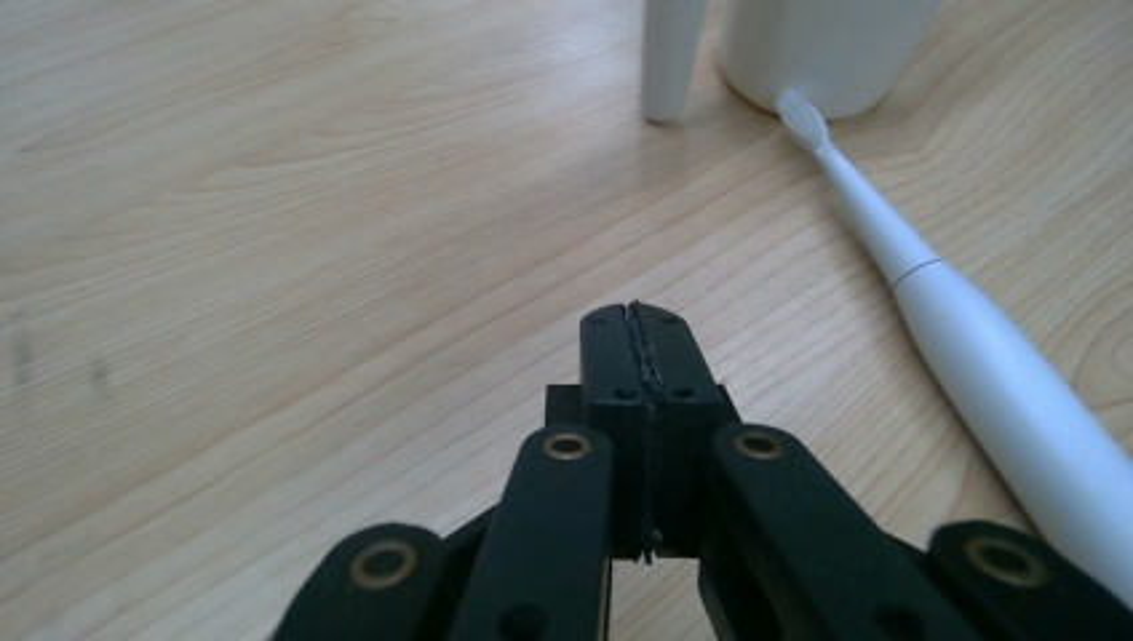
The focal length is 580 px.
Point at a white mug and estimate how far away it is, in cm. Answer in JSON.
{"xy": [827, 46], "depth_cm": 19.3}
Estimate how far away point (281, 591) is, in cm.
14.7
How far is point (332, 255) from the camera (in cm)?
19.8
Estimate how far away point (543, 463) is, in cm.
7.0
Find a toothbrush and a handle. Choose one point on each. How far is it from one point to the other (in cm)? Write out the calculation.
Toothbrush: at (1064, 466), depth ~ 13.9 cm
Handle: at (664, 84), depth ~ 20.7 cm
Difference in the image plane ~ 14.7 cm
Depth difference = 20.7 - 13.9 = 6.8 cm
Total distance = sqrt(difference in the image plane**2 + depth difference**2) = sqrt(14.7**2 + 6.8**2) = 16.2 cm
